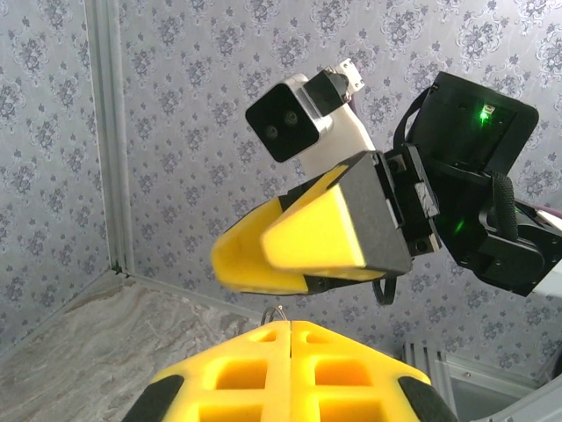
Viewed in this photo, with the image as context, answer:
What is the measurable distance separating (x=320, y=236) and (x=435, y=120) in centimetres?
14.3

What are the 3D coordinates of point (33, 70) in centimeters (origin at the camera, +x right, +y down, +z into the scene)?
(-40.8, -22.8, 55.2)

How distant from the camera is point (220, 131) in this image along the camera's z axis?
0.690 metres

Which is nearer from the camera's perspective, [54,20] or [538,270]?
[538,270]

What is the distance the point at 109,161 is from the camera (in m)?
0.755

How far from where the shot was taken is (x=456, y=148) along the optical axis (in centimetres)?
22.3

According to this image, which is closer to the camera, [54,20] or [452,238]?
[452,238]

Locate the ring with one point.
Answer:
(274,311)

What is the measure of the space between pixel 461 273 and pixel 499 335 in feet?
0.572

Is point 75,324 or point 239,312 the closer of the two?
point 75,324

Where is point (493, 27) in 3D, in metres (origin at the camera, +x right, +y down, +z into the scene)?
(0.311, -0.274, 0.507)

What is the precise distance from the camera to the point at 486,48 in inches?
20.51

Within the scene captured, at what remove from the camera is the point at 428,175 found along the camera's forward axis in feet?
0.788

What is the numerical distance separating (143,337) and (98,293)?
0.178 m

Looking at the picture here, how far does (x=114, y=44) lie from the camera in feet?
2.153

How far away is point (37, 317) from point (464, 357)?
0.913 meters

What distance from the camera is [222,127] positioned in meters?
0.685

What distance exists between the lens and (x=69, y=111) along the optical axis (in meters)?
0.640
